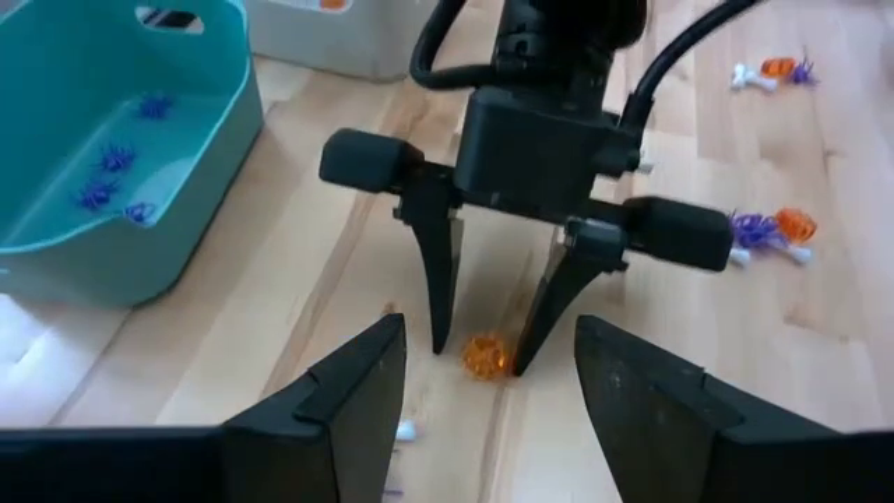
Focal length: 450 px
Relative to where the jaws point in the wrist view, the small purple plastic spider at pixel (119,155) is 1.4 cm up.
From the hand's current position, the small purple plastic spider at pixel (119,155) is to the left.
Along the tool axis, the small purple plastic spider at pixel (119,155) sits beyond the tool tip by 22.1 cm.
